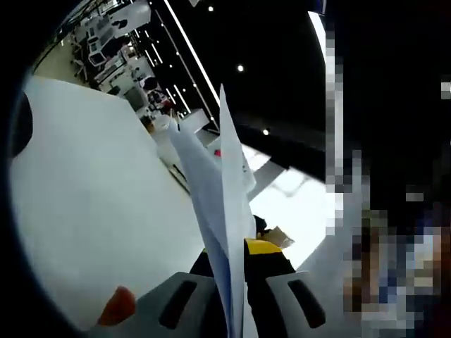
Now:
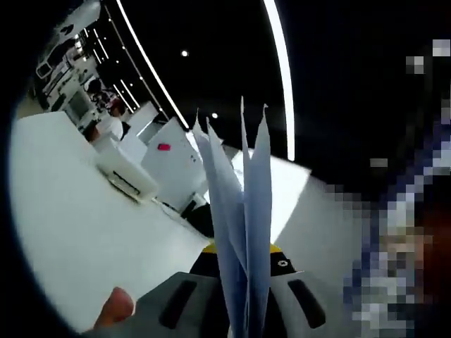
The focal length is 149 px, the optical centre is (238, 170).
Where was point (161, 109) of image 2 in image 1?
[212, 118]
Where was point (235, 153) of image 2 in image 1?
[280, 170]
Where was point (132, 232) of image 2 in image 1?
[192, 218]
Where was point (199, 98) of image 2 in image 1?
[251, 112]
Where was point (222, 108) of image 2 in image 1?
[271, 124]
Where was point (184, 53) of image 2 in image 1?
[240, 68]
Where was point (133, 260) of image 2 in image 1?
[195, 238]
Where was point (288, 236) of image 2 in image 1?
[317, 259]
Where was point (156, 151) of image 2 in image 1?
[212, 156]
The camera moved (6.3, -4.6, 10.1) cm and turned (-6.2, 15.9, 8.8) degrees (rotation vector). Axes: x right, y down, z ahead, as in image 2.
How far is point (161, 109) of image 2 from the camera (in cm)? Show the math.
Match in image 1: (212, 118)
Lens distortion: too large to triangulate
Depth: about 461.2 cm
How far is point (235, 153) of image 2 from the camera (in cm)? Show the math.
Match in image 1: (280, 170)
Lens distortion: small
Without the rotation = (280, 170) rotated by (6.2, -15.9, -8.8) degrees = (236, 151)
Disparity in y = 151 - 153 = -2 px, too small to triangulate
Depth: about 362.9 cm
